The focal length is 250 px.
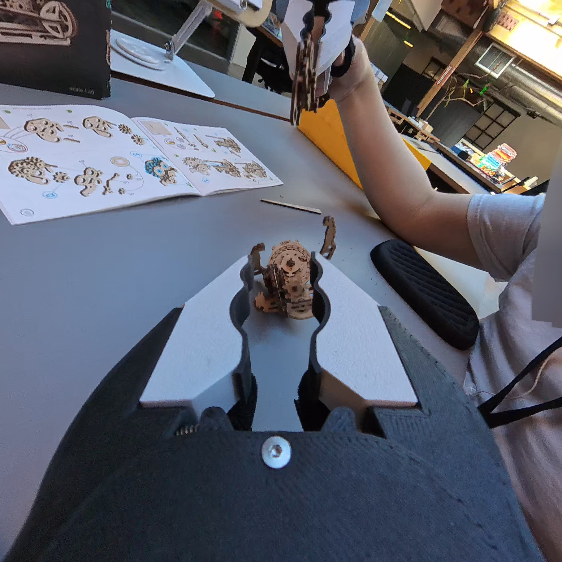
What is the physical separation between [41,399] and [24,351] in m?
0.027

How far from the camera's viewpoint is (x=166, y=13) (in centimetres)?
347.3

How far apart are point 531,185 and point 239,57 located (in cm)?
580.9

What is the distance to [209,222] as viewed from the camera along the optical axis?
0.828 feet

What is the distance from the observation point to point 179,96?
16.04 inches

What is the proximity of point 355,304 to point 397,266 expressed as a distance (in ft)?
0.953

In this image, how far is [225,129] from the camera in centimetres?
40.9

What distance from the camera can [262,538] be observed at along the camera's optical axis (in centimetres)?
4.0

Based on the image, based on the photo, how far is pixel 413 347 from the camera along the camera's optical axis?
0.252ft

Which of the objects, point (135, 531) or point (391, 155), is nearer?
point (135, 531)

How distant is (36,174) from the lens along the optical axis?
0.192 meters

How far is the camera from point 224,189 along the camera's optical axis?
0.298 meters

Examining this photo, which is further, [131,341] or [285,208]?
[285,208]

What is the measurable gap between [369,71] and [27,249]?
1.402 ft

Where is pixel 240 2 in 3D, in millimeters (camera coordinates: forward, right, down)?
(365, -58, -413)

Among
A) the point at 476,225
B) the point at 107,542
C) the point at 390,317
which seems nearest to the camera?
the point at 107,542

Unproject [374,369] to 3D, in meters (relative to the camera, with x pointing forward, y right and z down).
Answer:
(0.070, 0.027, 0.025)

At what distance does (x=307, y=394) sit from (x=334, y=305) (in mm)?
117

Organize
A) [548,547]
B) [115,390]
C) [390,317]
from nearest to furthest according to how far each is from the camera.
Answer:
[115,390], [390,317], [548,547]

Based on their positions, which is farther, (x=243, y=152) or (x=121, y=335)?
(x=243, y=152)

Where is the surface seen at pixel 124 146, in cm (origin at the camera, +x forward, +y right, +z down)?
(25.3, -15.7, -13.6)

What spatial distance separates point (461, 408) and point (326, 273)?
0.067 meters

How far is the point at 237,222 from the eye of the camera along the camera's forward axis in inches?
10.76
